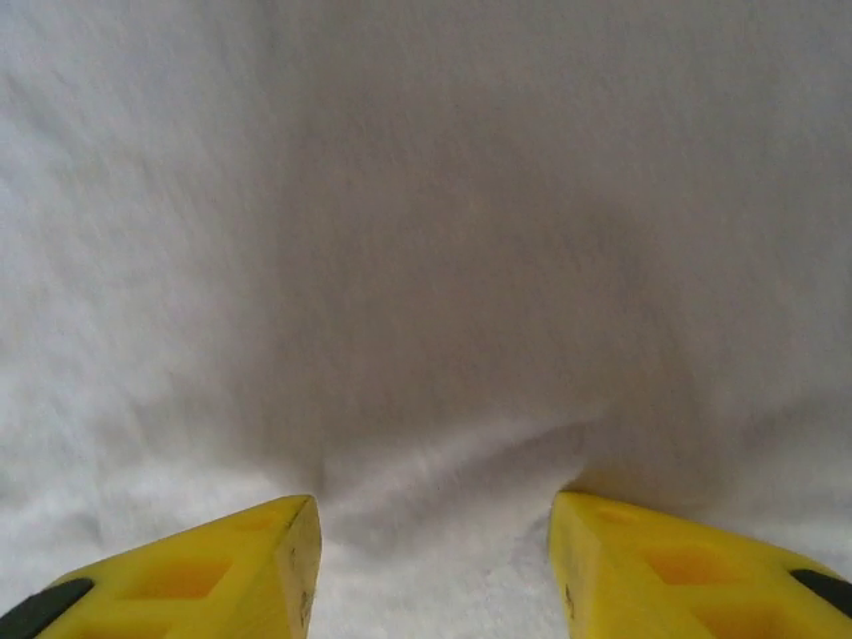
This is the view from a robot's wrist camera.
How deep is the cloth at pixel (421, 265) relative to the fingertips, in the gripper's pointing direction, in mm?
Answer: 14 millimeters.
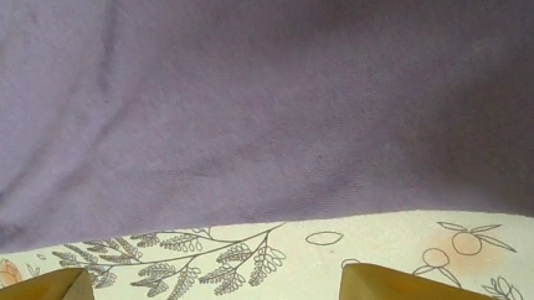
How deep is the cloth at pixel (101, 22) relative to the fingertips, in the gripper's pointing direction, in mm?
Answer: 84 millimeters.
